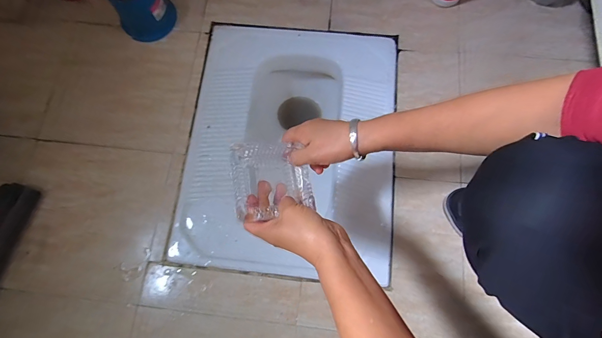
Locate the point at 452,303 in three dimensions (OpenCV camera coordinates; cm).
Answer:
(27.7, 24.6, 56.8)

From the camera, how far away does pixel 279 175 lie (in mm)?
435

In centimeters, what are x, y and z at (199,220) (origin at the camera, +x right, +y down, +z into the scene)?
(-20.8, 10.6, 63.5)

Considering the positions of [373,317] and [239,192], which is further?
[239,192]

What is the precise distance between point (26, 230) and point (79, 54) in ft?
1.31

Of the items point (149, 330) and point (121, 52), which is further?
point (121, 52)

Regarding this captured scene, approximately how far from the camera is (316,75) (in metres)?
0.79

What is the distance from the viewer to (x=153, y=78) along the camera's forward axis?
703mm

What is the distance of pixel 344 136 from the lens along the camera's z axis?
374 mm

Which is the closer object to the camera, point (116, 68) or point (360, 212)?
point (360, 212)

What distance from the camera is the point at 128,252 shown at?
0.61 m

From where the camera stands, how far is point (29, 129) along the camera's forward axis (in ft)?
2.19

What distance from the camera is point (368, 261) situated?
23.75 inches

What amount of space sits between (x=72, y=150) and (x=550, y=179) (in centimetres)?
79.6

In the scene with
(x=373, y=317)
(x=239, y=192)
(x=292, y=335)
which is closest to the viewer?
(x=373, y=317)

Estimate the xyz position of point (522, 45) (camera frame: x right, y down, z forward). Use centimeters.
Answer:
(49.0, -27.5, 68.8)

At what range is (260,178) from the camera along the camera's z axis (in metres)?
0.43

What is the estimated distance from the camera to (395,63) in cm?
70.6

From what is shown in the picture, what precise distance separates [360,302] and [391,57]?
0.58 meters

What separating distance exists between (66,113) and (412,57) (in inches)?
30.53

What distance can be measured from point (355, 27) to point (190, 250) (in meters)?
0.61

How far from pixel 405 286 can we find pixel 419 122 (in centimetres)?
36.3

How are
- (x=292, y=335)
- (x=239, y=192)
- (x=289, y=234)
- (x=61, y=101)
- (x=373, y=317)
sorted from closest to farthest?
(x=373, y=317) < (x=289, y=234) < (x=239, y=192) < (x=292, y=335) < (x=61, y=101)
